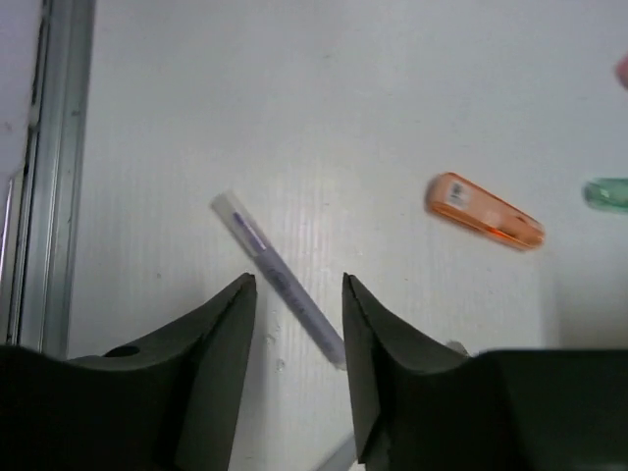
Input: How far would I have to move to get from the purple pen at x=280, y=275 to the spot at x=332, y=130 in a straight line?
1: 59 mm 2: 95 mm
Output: 2: 95 mm
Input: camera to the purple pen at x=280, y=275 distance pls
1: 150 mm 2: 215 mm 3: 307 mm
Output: 2: 215 mm
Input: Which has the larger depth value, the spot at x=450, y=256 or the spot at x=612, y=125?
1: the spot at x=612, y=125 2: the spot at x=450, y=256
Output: 1: the spot at x=612, y=125
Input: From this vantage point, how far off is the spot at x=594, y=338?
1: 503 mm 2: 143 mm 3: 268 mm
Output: 3: 268 mm
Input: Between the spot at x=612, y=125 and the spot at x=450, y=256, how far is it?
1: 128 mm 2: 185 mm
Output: 2: 185 mm
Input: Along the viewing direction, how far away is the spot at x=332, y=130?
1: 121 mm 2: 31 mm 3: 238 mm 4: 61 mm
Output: 3: 238 mm
